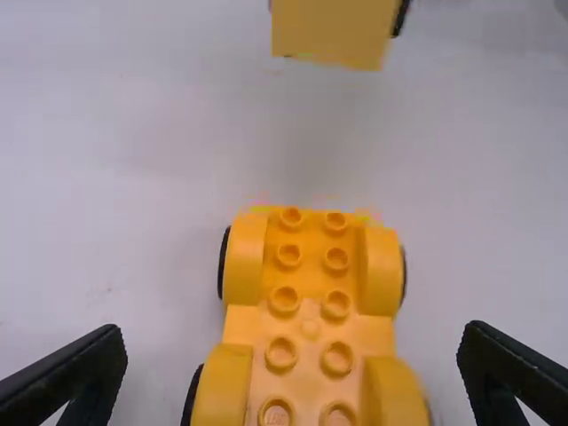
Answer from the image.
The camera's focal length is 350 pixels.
Is the spot at column 200, row 178 located more distant from the camera compared to the spot at column 508, row 148? No.
How far back from the lens is the spot at column 22, row 355? Report lengths in cm. 11.1 cm.
Please determine whether the spot at column 155, row 16 is closer to the camera than the spot at column 170, row 328. No.
Estimate the distance from the camera to the spot at column 396, row 398. Report lengths in cm. 8.1 cm.
Can you tell if the spot at column 82, row 304 is more than 20 cm away from the camera? No.
